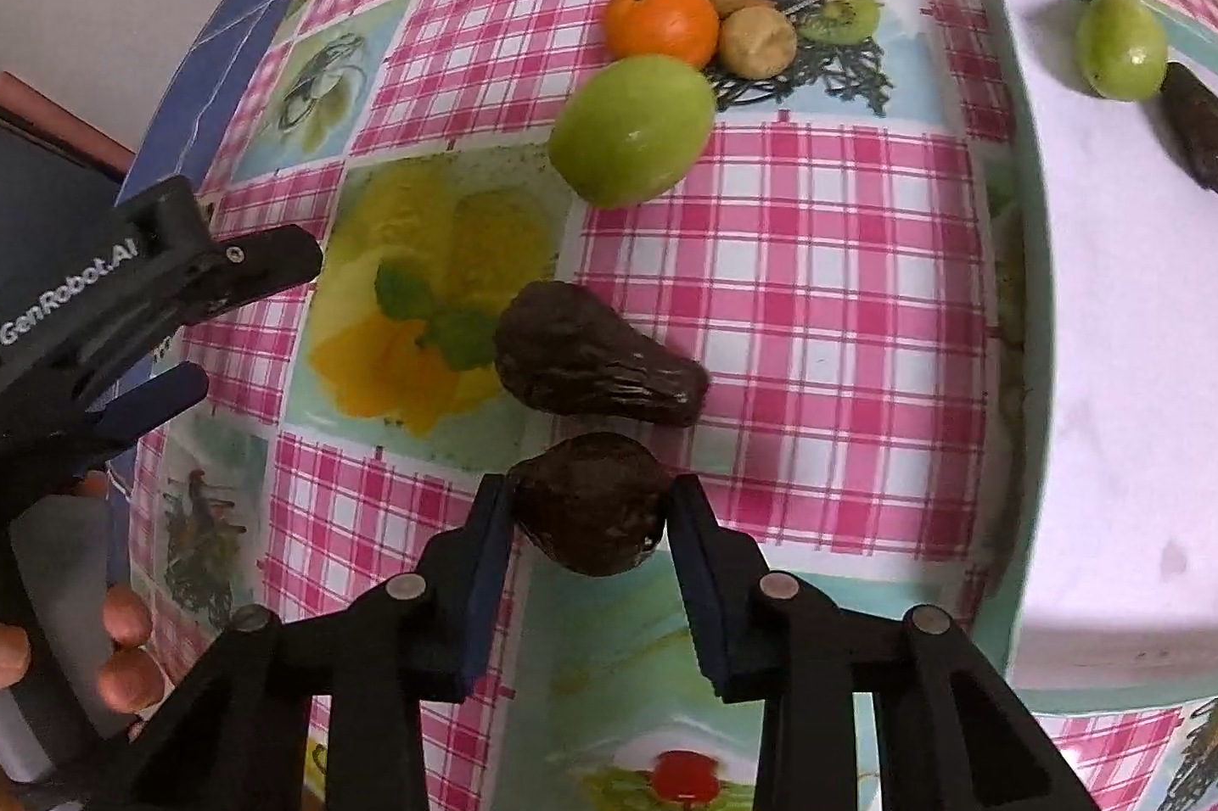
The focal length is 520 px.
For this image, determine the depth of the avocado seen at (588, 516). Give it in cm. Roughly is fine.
11 centimeters
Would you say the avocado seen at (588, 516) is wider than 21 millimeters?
yes
